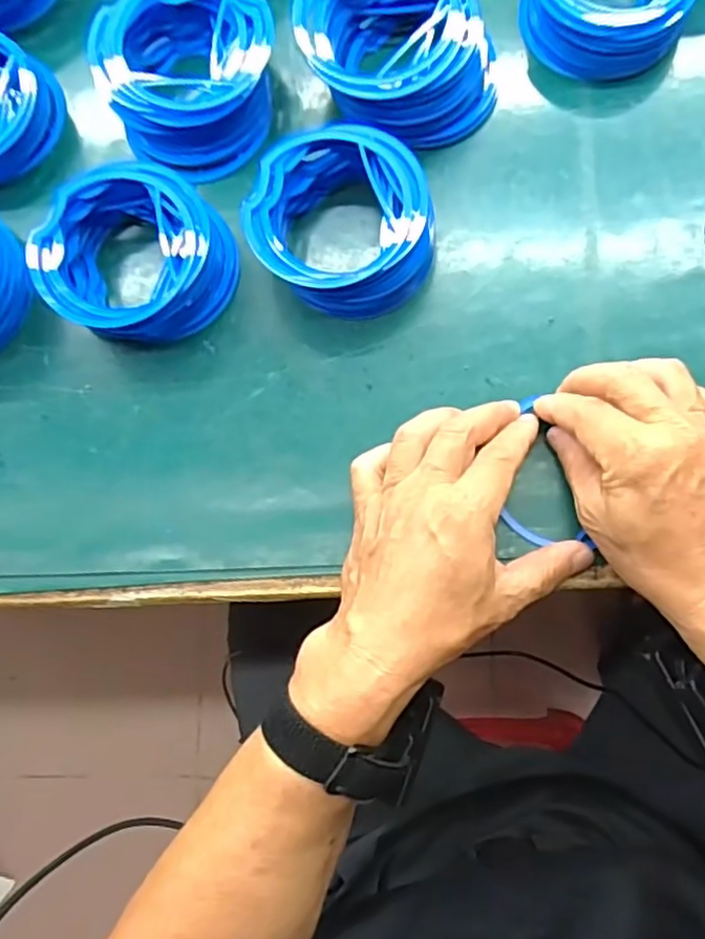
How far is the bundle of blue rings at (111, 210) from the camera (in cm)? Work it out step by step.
Edge pixels: (25, 253), (238, 253)
True size ≈ 12.4 cm
Size in pixels = 238 - 25 = 213 px
Focal length ≈ 660 px
Depth = focal length · true size / size in pixels = 660 · 12.4 / 213 = 38.4 cm
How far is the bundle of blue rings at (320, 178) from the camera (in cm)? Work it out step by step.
Edge pixels: (342, 124), (342, 318)
True size ≈ 11.2 cm
Size in pixels = 318 - 124 = 194 px
Depth = focal length · true size / size in pixels = 660 · 11.2 / 194 = 38.1 cm
